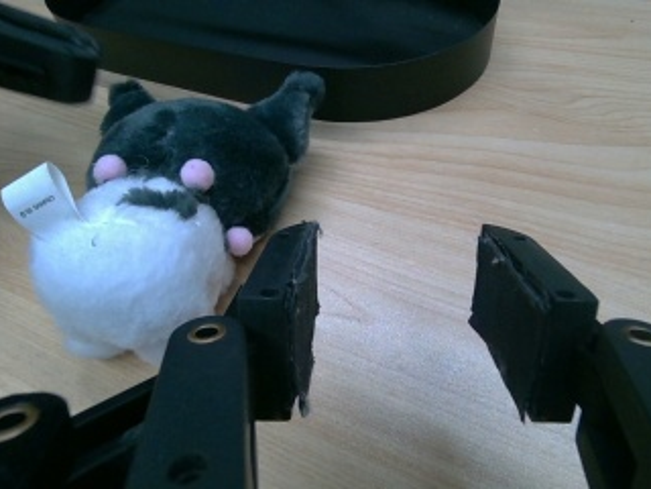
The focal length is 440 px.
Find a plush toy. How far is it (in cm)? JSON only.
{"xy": [196, 157], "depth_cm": 14.7}
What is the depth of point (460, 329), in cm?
14.9
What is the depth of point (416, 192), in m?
0.191
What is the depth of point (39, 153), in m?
0.225
